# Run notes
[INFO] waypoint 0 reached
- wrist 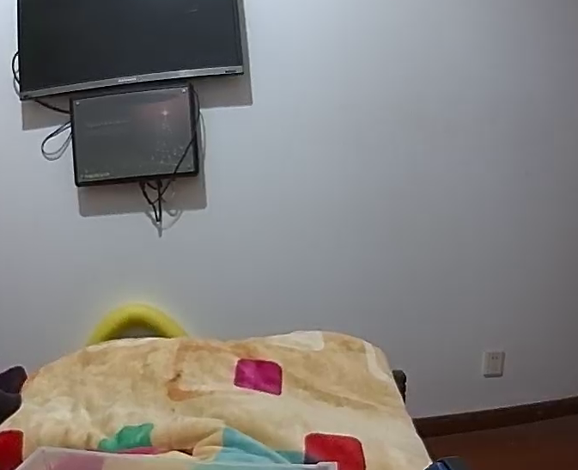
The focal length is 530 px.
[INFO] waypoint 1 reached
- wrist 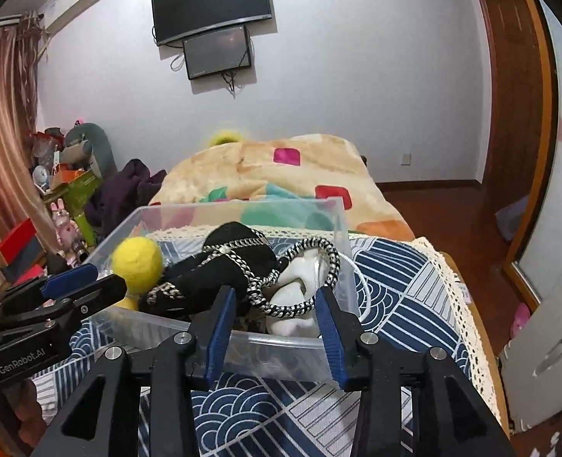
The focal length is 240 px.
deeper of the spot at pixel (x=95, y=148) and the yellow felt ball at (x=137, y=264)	spot at pixel (x=95, y=148)
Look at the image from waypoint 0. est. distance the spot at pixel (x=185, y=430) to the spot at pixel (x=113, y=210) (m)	1.10
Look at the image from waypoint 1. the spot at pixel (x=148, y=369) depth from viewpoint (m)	0.06
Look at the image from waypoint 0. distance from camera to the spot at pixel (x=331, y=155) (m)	1.71
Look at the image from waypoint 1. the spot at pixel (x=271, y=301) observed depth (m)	0.14
